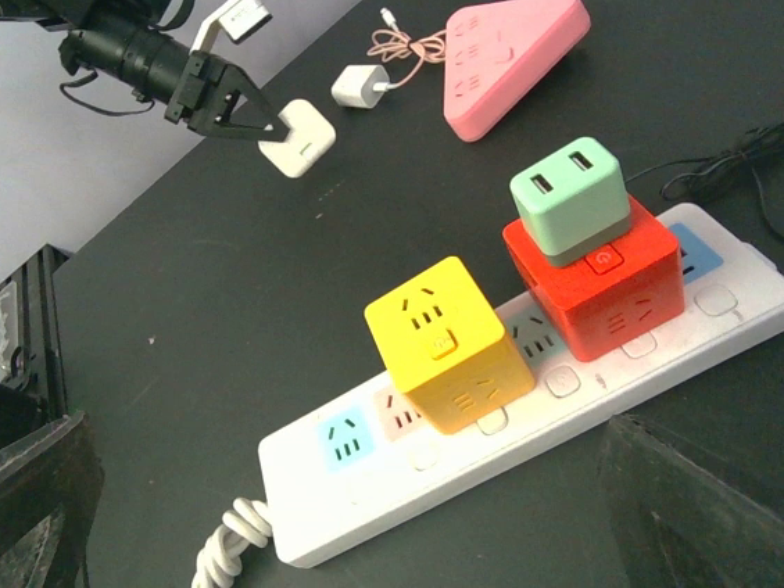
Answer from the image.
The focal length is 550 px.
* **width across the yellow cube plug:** 2.3 in
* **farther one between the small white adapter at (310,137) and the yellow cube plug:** the small white adapter
